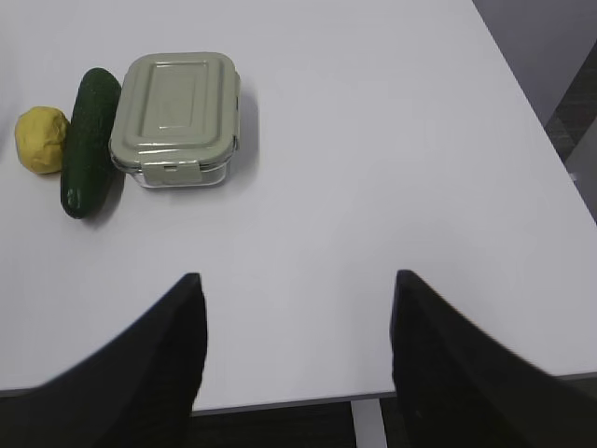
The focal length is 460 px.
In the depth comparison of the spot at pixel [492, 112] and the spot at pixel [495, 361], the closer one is the spot at pixel [495, 361].
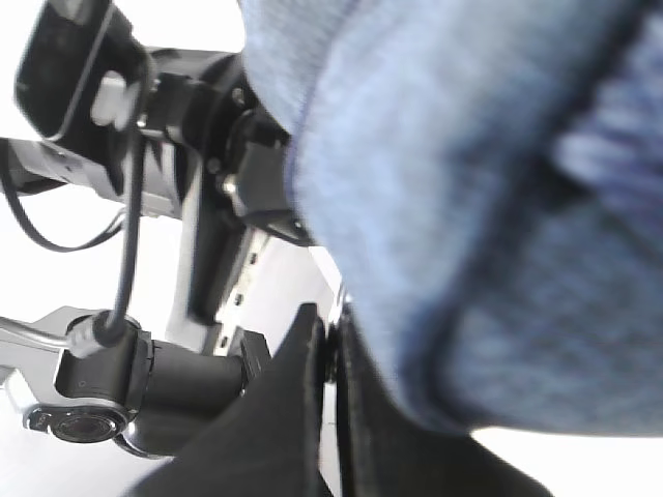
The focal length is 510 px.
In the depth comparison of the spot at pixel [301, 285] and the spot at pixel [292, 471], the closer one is the spot at pixel [292, 471].
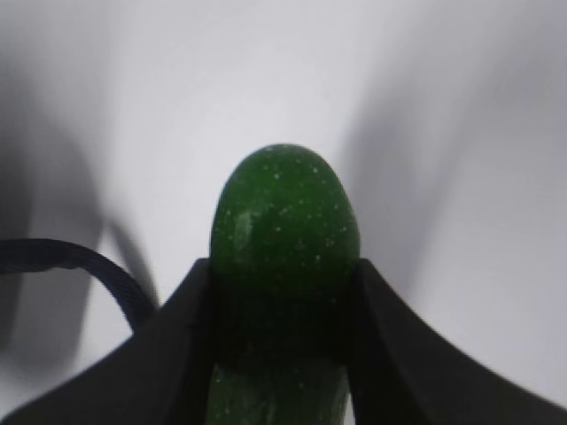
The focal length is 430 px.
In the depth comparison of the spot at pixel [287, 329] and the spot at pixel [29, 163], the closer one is the spot at pixel [287, 329].
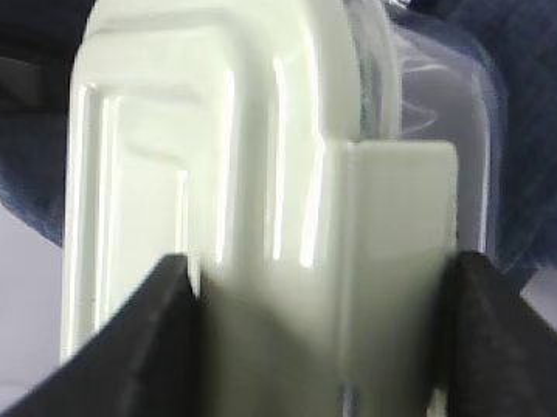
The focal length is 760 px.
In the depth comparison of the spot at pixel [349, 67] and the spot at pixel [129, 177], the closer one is the spot at pixel [349, 67].
